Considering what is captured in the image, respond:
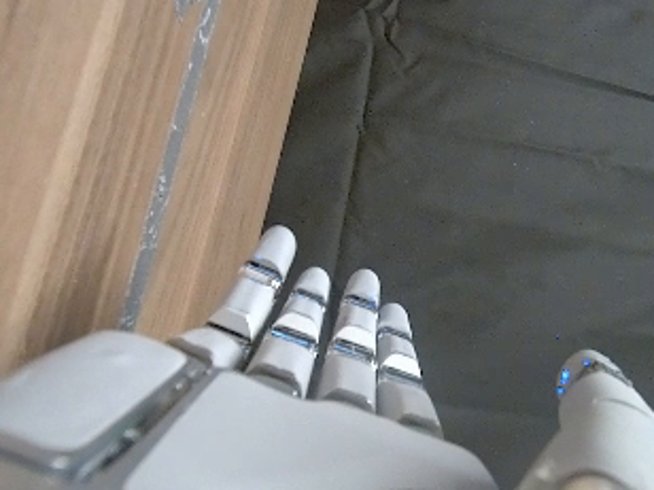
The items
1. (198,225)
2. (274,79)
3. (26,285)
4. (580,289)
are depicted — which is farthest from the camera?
(580,289)

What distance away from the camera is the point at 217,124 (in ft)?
1.089

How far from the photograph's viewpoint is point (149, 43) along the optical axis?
226 millimetres

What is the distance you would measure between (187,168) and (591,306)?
1.535 ft

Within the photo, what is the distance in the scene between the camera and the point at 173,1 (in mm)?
238

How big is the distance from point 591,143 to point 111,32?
52.7 centimetres

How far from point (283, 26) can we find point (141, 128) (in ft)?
0.820

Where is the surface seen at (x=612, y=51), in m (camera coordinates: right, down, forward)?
(0.347, -0.216, 0.553)

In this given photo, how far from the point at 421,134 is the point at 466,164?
6.1 centimetres

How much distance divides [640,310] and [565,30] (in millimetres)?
324

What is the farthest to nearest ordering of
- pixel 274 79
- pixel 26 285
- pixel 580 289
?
pixel 580 289, pixel 274 79, pixel 26 285

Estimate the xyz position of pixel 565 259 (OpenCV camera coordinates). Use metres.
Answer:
(0.284, 0.016, 0.529)

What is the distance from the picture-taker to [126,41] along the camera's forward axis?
0.207 meters

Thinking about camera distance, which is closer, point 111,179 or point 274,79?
point 111,179

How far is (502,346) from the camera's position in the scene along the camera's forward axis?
20.46 inches

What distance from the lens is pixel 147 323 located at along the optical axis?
285 mm

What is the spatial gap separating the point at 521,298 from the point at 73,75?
47.9 centimetres

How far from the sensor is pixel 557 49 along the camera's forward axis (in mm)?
555

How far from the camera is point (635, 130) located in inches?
21.36

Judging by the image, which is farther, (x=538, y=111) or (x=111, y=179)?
(x=538, y=111)

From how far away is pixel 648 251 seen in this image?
0.528 meters

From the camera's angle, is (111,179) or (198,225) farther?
(198,225)

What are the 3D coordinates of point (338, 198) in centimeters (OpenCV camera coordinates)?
(1.6, -4.7, 53.9)
